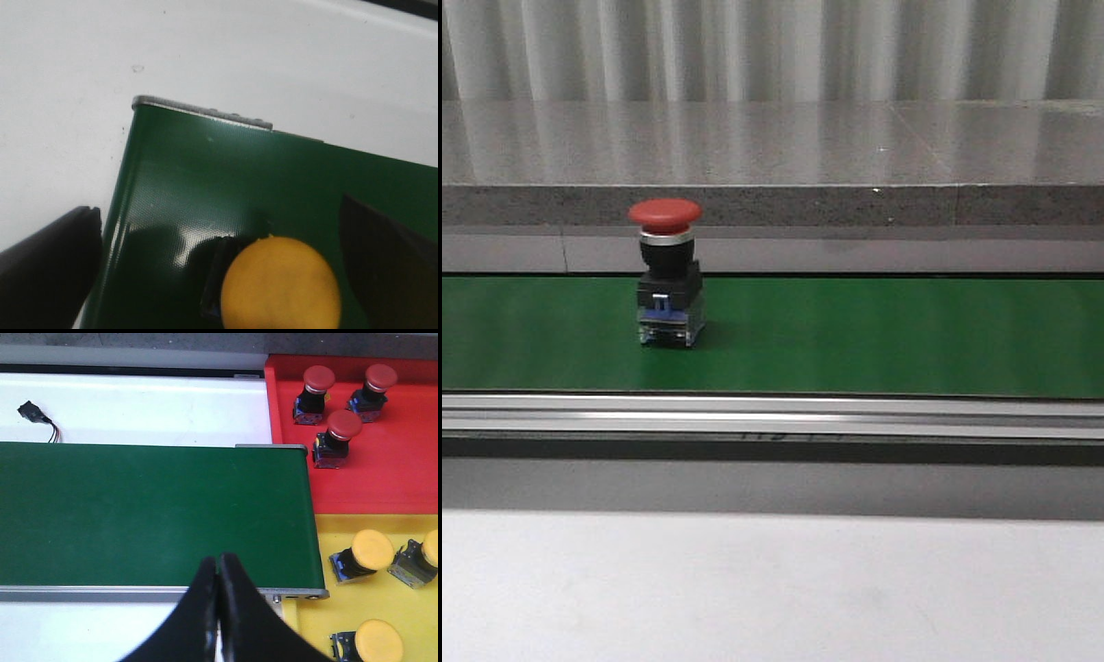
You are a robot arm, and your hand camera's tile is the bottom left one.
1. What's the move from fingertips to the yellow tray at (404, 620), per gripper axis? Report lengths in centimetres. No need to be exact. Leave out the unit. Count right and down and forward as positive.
(+19, +18, +18)
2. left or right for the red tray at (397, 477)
right
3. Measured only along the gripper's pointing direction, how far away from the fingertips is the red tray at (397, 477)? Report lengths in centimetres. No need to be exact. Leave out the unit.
31
